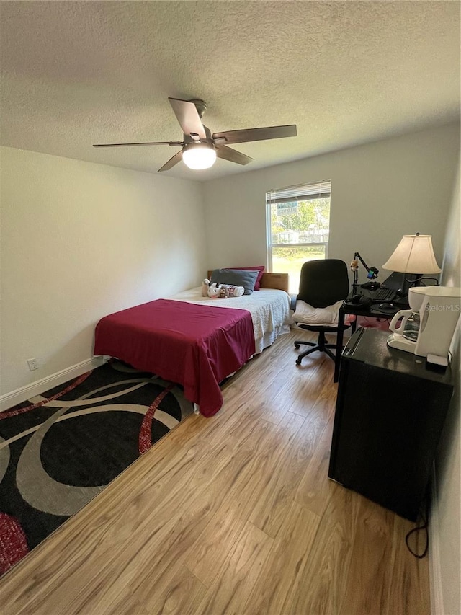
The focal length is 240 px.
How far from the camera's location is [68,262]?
252 centimetres

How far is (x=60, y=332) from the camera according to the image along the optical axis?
8.27 feet

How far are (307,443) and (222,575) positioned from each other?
0.88 meters

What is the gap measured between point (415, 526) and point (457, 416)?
25.0 inches

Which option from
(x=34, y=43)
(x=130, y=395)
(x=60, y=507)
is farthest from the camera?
(x=130, y=395)

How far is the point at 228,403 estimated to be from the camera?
82.8 inches

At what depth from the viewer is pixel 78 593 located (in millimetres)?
1025

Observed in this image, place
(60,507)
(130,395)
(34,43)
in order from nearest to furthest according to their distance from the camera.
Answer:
(34,43) < (60,507) < (130,395)

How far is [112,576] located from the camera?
107 centimetres

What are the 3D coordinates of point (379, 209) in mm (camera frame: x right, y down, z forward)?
(1662, -1089, 2674)

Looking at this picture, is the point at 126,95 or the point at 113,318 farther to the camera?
the point at 113,318

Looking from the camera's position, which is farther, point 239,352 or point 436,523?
point 239,352

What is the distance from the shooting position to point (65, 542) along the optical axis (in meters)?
1.20

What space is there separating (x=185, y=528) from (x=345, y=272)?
253 centimetres

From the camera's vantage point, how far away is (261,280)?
3.63 meters

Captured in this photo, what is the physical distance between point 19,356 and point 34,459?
1.04 m

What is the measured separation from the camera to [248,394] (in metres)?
2.21

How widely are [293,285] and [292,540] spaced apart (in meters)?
2.89

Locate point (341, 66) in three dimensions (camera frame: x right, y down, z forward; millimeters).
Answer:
(598, -1294, 1293)

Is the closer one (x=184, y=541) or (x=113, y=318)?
(x=184, y=541)

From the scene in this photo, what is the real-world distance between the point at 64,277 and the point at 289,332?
2.85 metres

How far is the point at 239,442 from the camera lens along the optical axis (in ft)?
5.62

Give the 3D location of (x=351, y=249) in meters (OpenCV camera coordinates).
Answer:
(1.48, -0.71, 2.95)
